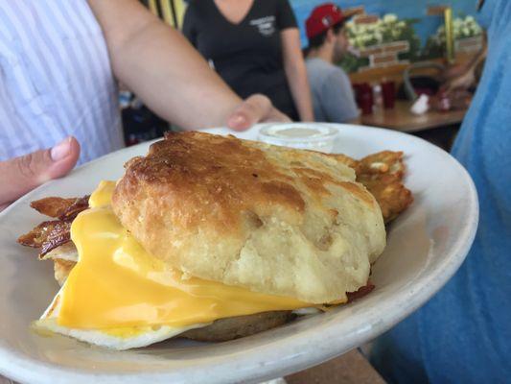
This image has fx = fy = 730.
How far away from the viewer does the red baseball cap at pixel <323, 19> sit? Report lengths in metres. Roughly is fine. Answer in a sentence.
The red baseball cap at pixel <323, 19> appears at a camera distance of 4.2 m.
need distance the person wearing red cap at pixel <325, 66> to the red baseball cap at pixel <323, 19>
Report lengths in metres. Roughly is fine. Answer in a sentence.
A string stretched from the person wearing red cap at pixel <325, 66> to the red baseball cap at pixel <323, 19> would measure 0.4 m.
